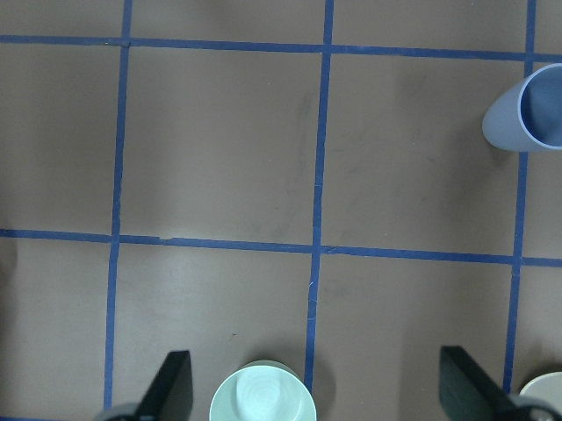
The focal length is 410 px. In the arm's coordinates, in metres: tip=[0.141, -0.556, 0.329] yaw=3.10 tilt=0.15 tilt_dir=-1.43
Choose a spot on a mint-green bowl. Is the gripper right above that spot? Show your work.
Mint-green bowl: pixel (262, 396)
Spot straight below the gripper: (303, 271)
Gap right in the image ≈ -0.052 m
Gap up in the image ≈ -0.146 m
Image right, in the arm's axes = (cos(yaw), sin(yaw)) = (cos(3.10), sin(3.10)) = (-0.999, 0.042)
Image up, in the arm's axes = (-sin(yaw), cos(yaw)) = (-0.042, -0.999)
Move = gap right × image right + gap up × image up = -0.052 × (-0.999, 0.042) + (-0.146) × (-0.042, -0.999) = (0.058, 0.144) m
Goal = tip + move = (0.141, -0.556) + (0.058, 0.144) = (0.199, -0.412) m
Length of the move = √(0.058² + 0.144²) = 0.155 m
Lined up (within 0.02 m)? 0.155 ≥ 0.02, so no
